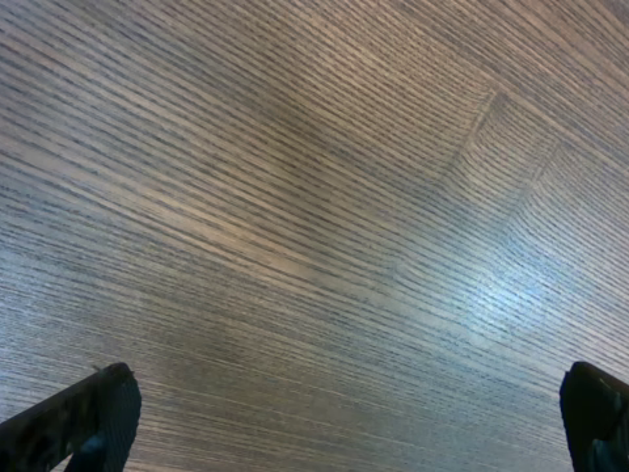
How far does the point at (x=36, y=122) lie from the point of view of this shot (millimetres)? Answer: around 127 mm
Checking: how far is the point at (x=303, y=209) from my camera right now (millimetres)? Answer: around 150 mm
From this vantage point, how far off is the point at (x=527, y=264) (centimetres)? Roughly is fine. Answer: around 18 cm
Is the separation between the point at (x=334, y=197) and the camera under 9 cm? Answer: no
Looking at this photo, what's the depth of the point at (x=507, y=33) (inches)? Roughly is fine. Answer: around 6 in
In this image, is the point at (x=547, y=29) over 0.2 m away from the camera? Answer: no
